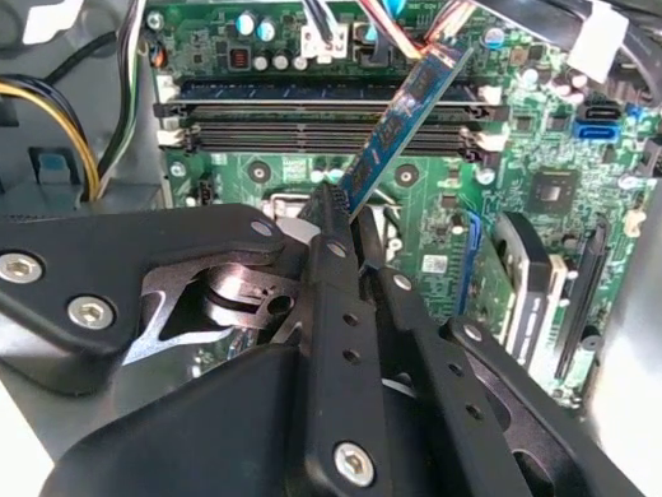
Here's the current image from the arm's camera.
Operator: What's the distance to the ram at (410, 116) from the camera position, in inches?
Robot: 6 inches.
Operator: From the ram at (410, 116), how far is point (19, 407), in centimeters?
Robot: 13 centimeters.
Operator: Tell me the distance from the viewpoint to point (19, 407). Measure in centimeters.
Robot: 7 centimeters.
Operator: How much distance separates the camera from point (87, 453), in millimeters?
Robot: 58 millimeters.
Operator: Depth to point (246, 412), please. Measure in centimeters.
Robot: 7 centimeters.
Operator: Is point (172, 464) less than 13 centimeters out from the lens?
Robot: Yes.
